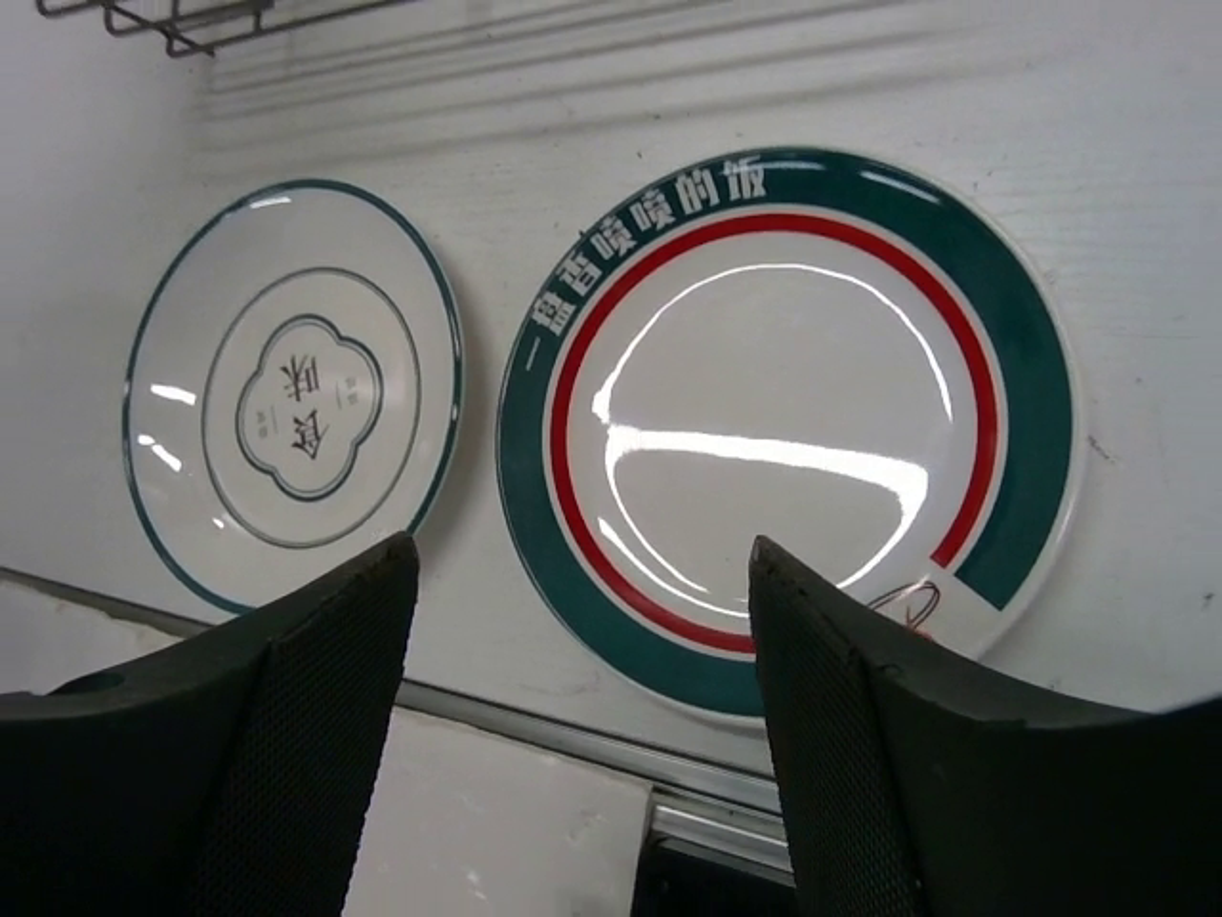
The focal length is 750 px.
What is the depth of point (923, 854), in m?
0.068
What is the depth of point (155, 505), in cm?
36.2
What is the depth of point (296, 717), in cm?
9.3
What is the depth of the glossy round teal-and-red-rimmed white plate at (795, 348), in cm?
25.4
